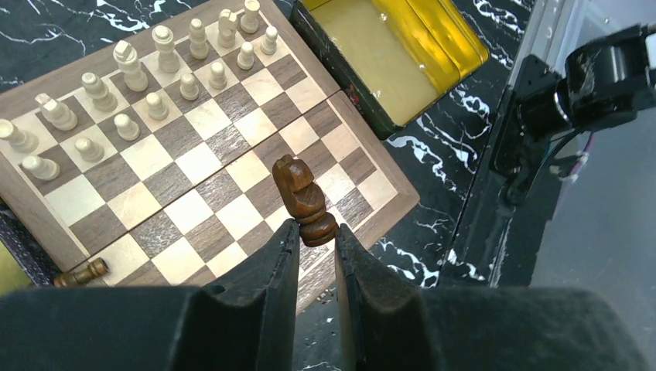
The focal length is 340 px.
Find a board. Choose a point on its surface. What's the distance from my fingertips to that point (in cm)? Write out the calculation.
Where the fingertips would meet: pixel (316, 228), depth ≈ 14.9 cm
Board: pixel (169, 209), depth ≈ 27.6 cm
Forward = object depth - fingertip depth = 27.6 - 14.9 = 12.7 cm
Right of the fingertips ≈ -12.4 cm
Down from the fingertips ≈ -0.1 cm
Total distance = sqrt(forward^2 + right^2 + down^2) = sqrt(12.7^2 + (-12.4)^2 + (-0.1)^2) = 17.7 cm
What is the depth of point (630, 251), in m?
0.473
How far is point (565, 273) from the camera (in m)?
0.428
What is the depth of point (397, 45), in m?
0.408
